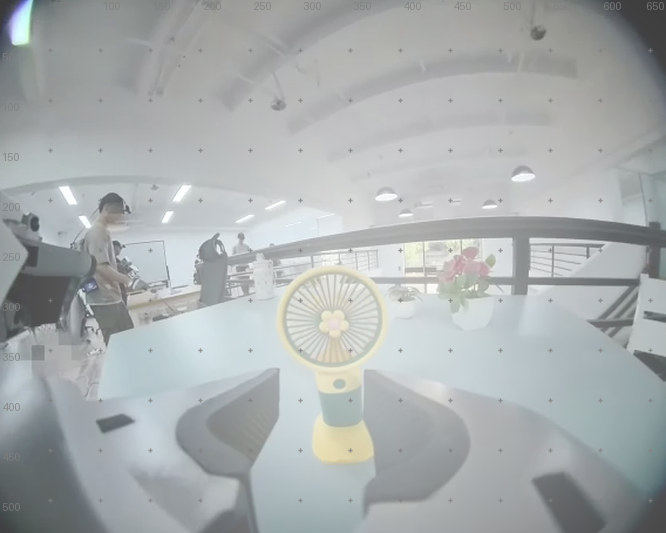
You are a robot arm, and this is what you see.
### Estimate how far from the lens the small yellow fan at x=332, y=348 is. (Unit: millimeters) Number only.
123

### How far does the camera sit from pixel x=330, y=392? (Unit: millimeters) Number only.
116

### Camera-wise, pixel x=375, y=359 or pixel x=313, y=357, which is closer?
pixel x=313, y=357

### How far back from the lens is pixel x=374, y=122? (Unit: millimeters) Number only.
3272

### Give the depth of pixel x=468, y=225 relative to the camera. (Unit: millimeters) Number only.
575

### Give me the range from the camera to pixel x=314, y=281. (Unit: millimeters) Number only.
122

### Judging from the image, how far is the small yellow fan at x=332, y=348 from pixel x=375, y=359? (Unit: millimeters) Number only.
164

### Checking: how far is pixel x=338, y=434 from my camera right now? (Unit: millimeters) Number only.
113

